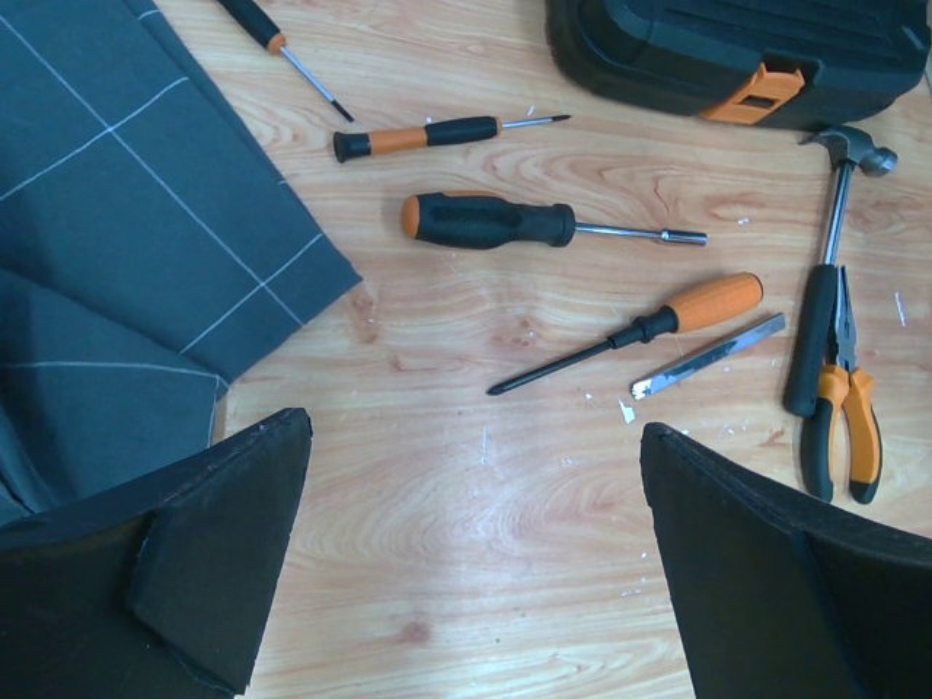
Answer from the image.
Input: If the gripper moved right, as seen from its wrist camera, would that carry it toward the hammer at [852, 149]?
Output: yes
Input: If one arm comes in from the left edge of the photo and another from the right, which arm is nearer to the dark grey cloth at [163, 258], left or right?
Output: left
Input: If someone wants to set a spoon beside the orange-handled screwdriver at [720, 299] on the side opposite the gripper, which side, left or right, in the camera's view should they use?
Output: right
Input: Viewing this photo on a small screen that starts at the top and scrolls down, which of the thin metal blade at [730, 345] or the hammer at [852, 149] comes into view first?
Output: the hammer
